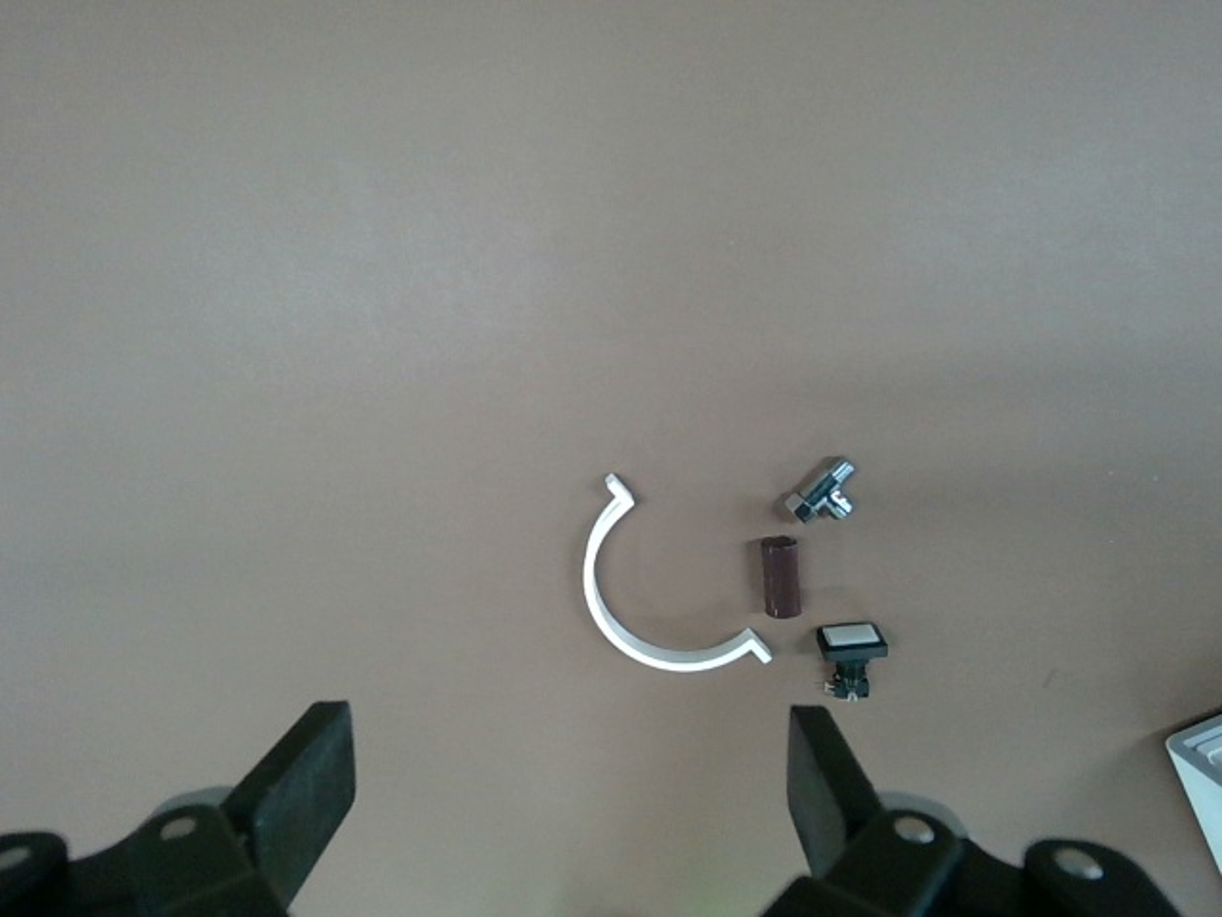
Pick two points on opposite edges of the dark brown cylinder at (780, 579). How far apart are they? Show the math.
Physical size ≈ 6.5 cm
Edge pixels: (778, 537), (783, 617)
Apparent size = √((783 − 778)² + (617 − 537)²) = 80 px
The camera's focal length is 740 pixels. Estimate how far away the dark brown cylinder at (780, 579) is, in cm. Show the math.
Distance = focal length × physical size ÷ apparent size = 740 × 6.5 ÷ 80 = 60.1 cm
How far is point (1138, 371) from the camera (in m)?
0.573
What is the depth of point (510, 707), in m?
0.641
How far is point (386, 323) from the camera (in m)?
0.580
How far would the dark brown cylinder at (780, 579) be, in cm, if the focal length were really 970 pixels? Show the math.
Distance = focal length × physical size ÷ apparent size = 970 × 6.5 ÷ 80 = 78.8 cm
